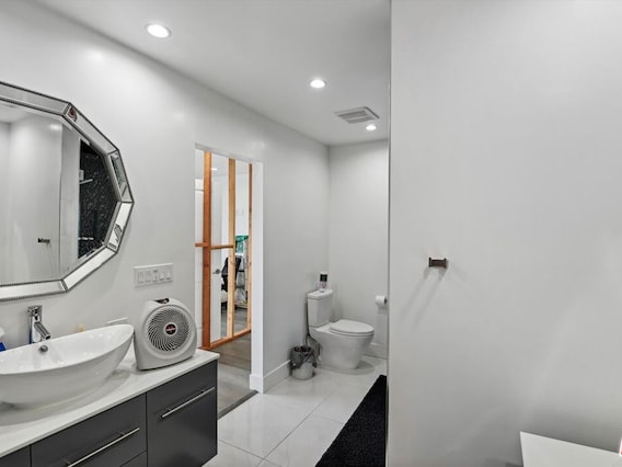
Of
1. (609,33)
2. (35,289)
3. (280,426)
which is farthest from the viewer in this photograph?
(280,426)

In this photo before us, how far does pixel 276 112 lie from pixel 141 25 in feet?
4.38

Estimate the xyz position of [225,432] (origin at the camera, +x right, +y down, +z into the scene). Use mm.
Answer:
(-617, 1438, 2390)

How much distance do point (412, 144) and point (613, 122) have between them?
715 millimetres

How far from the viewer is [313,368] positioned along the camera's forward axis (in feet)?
11.1

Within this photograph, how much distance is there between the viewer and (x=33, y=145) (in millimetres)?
1619

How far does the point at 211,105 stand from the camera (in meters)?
2.51

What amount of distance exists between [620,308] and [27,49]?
2.70 metres

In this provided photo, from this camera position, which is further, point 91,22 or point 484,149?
point 91,22

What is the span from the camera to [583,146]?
3.91 feet

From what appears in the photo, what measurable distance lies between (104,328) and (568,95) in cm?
232

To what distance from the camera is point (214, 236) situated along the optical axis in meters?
4.21

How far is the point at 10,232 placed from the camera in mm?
1537

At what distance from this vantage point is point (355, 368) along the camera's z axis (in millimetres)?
3458

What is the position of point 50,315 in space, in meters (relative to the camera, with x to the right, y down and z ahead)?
(-1.25, 0.39, 1.63)

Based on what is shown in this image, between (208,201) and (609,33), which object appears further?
(208,201)

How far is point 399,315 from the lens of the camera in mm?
1494

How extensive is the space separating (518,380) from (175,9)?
90.3 inches

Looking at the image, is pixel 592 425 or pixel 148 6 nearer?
pixel 592 425

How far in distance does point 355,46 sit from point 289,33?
1.31 feet

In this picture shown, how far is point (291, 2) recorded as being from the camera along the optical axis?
62.4 inches

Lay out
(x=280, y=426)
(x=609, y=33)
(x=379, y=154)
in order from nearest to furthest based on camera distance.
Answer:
(x=609, y=33) < (x=280, y=426) < (x=379, y=154)

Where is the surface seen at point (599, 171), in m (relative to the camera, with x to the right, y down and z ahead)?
(1.07, -0.23, 1.17)
